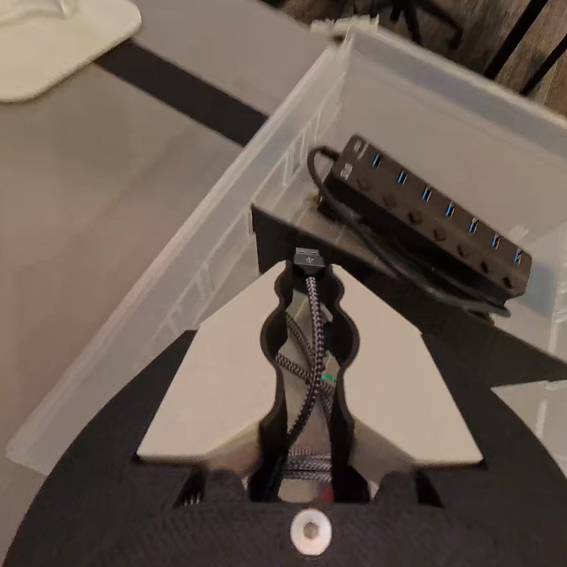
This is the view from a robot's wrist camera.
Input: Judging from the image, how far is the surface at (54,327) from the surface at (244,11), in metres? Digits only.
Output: 0.368
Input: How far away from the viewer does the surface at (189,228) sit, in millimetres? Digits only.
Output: 146
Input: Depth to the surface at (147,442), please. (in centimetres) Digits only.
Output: 6.6
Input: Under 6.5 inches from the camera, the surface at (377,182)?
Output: No.
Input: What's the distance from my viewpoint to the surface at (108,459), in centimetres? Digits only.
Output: 6.4
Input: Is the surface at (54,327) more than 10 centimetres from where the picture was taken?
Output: Yes.
